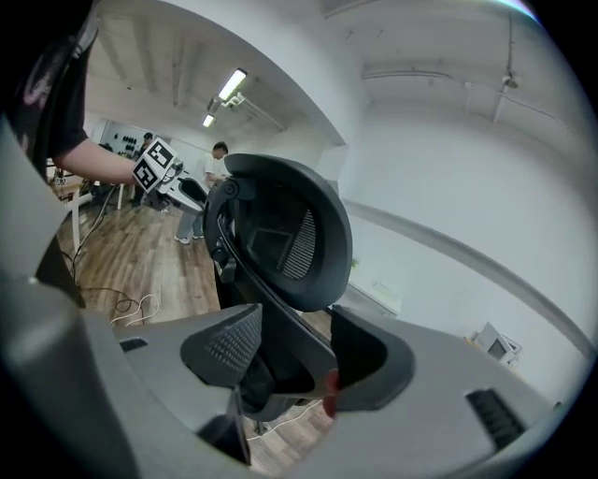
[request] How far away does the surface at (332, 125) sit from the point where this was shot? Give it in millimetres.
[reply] It's 1395 mm away.
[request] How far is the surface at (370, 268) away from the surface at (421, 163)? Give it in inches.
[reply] They're about 54.8 in apart.
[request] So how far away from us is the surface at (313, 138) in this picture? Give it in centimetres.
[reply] Somewhere near 234.4 cm.
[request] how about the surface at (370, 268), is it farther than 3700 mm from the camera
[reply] No
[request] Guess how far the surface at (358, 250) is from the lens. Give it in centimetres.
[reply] The depth is 174.4 cm.
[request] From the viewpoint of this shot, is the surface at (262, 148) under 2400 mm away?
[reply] No
